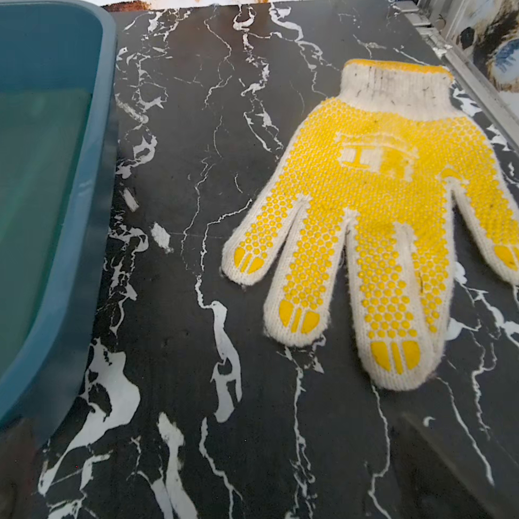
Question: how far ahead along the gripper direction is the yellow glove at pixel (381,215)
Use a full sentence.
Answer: Along the gripper's pointing direction, the yellow glove at pixel (381,215) lies ahead of the fingertips by 12.1 centimeters.

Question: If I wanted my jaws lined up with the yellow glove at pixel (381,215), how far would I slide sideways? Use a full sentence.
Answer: Lining my fingers up with the yellow glove at pixel (381,215) takes a sideways move of 9.2 centimeters right.

